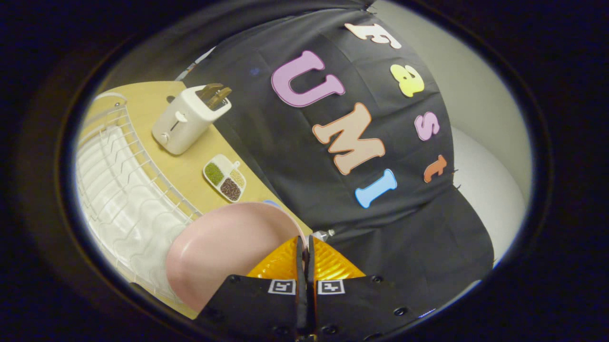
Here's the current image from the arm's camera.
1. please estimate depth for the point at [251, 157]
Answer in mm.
The depth of the point at [251, 157] is 774 millimeters.
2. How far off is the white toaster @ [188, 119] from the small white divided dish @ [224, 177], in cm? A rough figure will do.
distance from the small white divided dish @ [224, 177] to the white toaster @ [188, 119] is roughly 28 centimeters
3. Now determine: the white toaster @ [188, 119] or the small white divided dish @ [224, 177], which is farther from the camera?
As for the white toaster @ [188, 119] and the small white divided dish @ [224, 177], the farther away is the small white divided dish.
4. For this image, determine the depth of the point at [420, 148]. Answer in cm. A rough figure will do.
The depth of the point at [420, 148] is 81 centimeters.
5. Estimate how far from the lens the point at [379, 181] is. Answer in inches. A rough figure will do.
Measured from the camera, the point at [379, 181] is 35 inches away.
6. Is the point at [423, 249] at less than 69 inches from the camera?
Yes
